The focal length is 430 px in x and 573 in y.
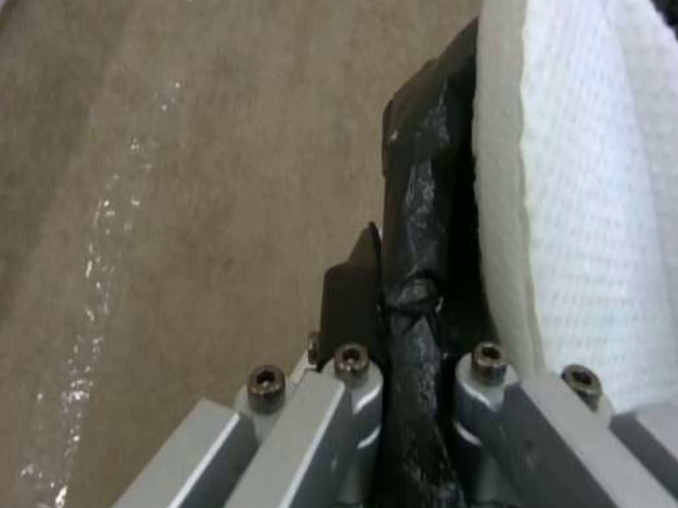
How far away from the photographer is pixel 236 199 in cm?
57.0

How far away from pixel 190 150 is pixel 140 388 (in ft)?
0.80

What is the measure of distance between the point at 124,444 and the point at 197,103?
35.1 centimetres

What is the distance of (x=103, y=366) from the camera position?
1.532ft

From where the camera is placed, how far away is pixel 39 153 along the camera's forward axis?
54.1cm

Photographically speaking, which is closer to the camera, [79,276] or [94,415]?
[94,415]

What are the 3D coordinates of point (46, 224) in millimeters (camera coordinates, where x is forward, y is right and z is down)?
(510, -343, -26)

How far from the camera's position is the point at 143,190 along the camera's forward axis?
1.799ft

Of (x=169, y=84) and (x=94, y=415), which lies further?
(x=169, y=84)

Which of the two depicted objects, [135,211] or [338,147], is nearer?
[135,211]

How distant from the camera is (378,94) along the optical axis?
2.242 ft

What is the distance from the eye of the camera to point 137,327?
1.599 feet

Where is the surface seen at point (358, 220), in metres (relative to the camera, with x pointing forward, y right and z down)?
(0.592, 0.028, -0.035)

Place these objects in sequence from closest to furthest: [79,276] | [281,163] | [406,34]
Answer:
[79,276] < [281,163] < [406,34]

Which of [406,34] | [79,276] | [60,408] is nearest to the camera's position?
[60,408]

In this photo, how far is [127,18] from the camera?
0.64m

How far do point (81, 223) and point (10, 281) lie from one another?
0.275 feet

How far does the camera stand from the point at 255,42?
0.67m

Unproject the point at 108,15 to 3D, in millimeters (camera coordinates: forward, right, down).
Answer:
(637, -337, -263)

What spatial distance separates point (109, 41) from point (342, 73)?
1.117 feet

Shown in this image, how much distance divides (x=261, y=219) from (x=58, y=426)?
0.28 m

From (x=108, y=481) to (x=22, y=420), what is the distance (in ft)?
0.33

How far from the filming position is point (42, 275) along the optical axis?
489 millimetres
